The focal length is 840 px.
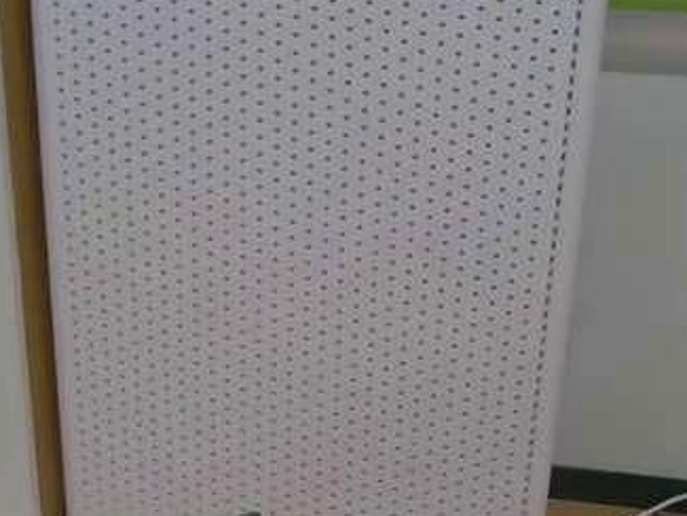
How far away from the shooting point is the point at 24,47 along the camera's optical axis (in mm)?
881

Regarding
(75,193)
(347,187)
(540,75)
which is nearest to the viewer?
(540,75)

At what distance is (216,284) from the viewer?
88.0 cm

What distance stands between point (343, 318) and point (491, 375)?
162 mm

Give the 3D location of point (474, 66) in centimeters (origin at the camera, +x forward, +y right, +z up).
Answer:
(77.9, 12.2, 17.5)

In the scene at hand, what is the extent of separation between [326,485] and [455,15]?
1.643ft

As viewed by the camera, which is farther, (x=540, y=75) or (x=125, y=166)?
(x=125, y=166)

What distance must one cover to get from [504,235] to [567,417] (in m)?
0.626

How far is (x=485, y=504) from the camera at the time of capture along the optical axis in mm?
866

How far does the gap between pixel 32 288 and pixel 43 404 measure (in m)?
0.134

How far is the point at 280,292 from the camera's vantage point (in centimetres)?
86.6

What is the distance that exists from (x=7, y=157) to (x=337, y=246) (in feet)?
1.147

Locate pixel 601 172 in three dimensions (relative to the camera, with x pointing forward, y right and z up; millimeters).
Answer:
(1220, 382, 126)

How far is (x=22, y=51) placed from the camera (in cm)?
88.0

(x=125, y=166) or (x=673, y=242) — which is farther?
(x=673, y=242)

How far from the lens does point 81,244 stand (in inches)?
35.58

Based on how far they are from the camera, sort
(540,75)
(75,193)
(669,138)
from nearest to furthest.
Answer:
(540,75)
(75,193)
(669,138)

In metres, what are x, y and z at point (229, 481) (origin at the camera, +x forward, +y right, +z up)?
(0.926, -0.127, -0.250)

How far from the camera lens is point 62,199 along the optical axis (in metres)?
0.898

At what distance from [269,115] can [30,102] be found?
0.255 m

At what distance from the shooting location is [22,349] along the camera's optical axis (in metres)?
0.934

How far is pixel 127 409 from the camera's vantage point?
0.935 m
